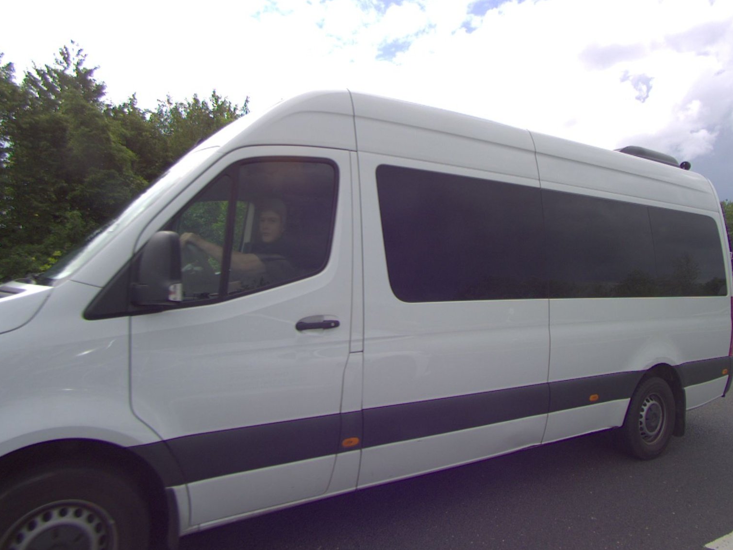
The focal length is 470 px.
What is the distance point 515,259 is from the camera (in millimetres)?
3230

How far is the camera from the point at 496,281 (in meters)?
3.11

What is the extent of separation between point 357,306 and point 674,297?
10.7ft

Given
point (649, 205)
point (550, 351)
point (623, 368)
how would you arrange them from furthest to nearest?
1. point (649, 205)
2. point (623, 368)
3. point (550, 351)

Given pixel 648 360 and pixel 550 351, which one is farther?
pixel 648 360

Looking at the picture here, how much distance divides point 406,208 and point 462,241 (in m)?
0.54

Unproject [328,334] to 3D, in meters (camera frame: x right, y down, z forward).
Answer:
(-0.20, 0.30, 2.50)

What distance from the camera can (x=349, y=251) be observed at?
2.64 meters

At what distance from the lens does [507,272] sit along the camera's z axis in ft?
10.6

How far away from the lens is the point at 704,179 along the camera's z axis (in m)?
4.73

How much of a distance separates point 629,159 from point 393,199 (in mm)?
2597

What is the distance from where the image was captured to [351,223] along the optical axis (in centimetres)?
268

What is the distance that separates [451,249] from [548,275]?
0.80 m

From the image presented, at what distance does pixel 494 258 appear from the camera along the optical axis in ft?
10.3

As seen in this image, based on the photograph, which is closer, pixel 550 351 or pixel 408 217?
pixel 408 217

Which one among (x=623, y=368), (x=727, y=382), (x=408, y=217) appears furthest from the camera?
(x=727, y=382)

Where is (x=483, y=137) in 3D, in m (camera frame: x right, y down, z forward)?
(0.80, -0.89, 3.22)

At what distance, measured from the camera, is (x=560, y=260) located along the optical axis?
347cm

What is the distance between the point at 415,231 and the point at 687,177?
324 cm

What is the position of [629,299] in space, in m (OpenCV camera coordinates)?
(2.16, 0.20, 3.90)

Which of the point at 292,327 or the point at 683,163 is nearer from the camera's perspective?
the point at 292,327

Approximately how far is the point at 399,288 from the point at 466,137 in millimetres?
1235

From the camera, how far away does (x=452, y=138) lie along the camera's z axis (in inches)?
122
